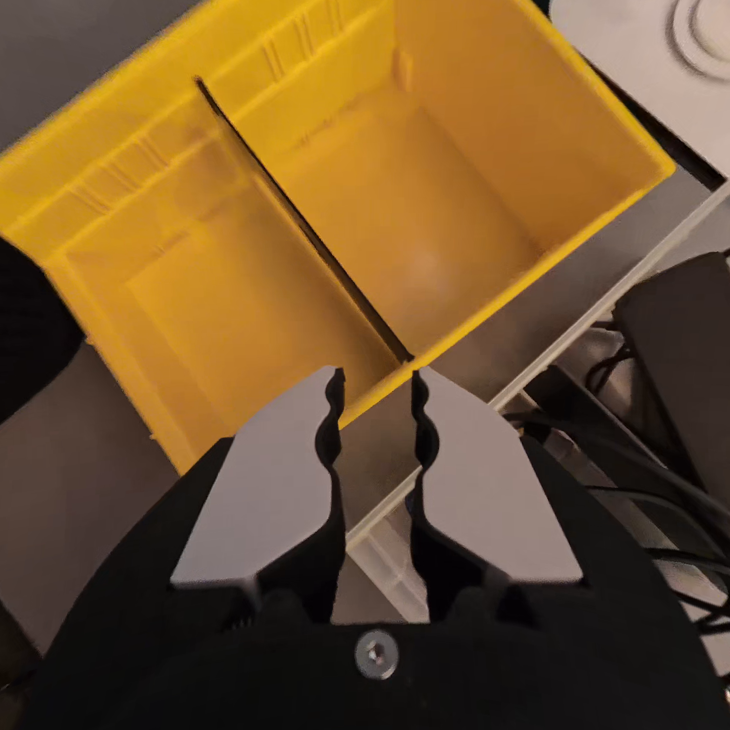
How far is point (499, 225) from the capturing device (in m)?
0.278

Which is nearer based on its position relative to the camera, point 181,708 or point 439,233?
point 181,708

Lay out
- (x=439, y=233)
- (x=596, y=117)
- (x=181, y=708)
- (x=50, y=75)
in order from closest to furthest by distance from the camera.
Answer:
(x=181, y=708) < (x=596, y=117) < (x=439, y=233) < (x=50, y=75)

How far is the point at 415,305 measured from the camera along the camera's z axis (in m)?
0.277

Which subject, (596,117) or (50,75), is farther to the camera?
(50,75)

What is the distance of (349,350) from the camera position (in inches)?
10.89

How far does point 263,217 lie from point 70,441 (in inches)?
8.78

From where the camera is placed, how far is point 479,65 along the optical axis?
22.9 cm

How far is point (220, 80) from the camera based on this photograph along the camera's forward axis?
0.769 feet

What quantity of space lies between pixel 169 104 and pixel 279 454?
0.234m

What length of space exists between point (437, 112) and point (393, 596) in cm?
32.9

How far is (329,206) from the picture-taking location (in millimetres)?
295

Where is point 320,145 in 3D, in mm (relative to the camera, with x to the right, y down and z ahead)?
(-32, -166, 302)

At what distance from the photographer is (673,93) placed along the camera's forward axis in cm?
27.4

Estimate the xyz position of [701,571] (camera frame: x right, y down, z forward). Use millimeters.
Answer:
(211, 129, 214)

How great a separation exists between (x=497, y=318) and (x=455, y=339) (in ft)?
0.383

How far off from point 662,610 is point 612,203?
0.684 feet

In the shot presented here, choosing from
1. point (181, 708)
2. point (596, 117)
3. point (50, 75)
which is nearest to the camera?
point (181, 708)

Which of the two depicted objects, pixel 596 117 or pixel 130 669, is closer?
pixel 130 669

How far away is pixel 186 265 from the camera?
0.987 ft

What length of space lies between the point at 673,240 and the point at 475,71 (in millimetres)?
153

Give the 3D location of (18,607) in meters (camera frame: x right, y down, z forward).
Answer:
(-0.252, 0.179, 0.275)

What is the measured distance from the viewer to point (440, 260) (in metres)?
0.279
